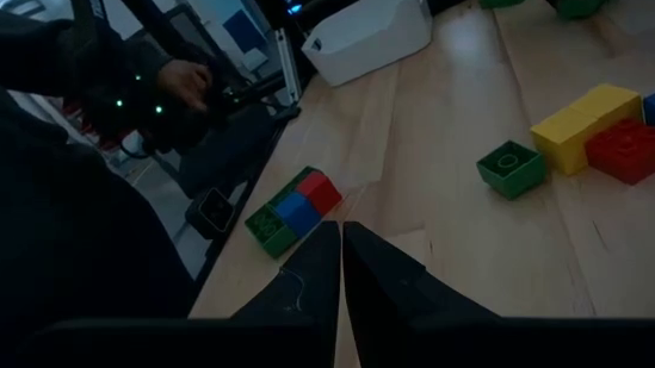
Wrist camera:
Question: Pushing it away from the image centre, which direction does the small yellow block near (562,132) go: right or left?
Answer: right

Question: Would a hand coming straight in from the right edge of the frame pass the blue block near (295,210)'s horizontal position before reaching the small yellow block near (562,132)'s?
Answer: no

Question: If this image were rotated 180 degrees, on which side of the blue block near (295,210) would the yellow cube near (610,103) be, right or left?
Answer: left

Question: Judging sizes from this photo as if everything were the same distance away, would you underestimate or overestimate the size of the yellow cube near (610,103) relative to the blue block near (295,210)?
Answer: overestimate

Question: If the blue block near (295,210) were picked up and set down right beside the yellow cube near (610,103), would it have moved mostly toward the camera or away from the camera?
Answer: toward the camera

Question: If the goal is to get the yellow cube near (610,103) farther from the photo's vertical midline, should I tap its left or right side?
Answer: left

